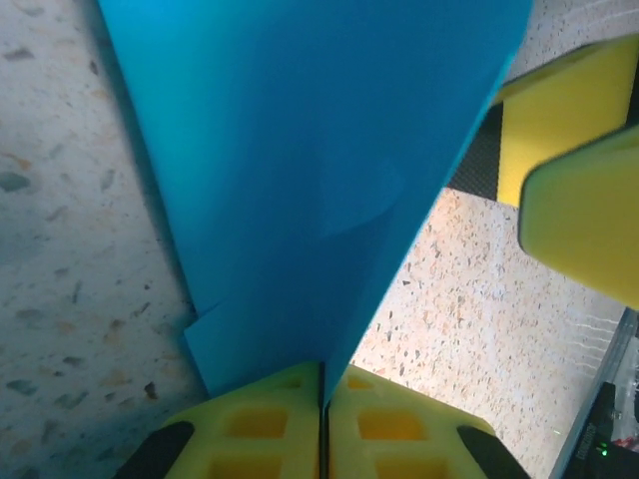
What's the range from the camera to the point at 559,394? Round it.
29 cm, roughly.
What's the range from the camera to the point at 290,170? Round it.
7 cm, roughly.
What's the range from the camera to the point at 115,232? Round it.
7 cm, roughly.
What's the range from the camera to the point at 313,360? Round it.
8 cm, roughly.
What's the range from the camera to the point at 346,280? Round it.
7 cm, roughly.
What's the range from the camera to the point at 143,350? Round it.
7 cm, roughly.
